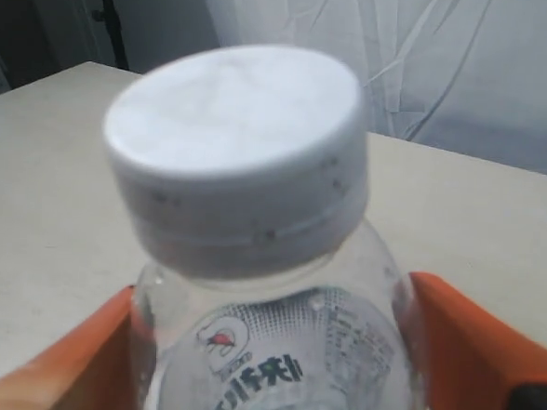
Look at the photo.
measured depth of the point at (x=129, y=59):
0.936 m
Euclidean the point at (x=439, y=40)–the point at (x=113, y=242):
0.414 m
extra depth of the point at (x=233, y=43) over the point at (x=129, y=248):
0.288 m
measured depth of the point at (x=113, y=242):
0.437 m
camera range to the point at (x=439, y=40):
0.517 m
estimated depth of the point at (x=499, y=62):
0.493 m
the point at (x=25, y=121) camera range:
0.671 m
